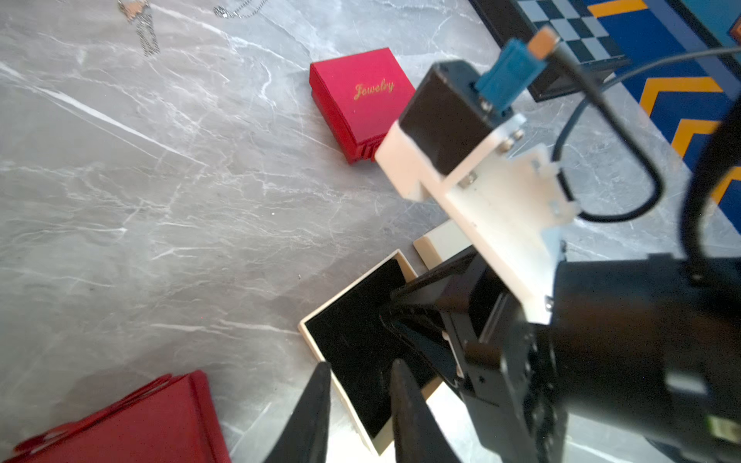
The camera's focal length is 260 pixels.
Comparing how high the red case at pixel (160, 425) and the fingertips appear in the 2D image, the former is lower.
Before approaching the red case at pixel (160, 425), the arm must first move 0.10 metres left and 0.05 metres down.
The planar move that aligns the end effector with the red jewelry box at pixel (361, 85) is 0.00 metres left and 0.09 metres up.
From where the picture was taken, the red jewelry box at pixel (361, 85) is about 0.23 metres away.
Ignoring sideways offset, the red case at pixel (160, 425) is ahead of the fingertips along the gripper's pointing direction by 0.01 metres.
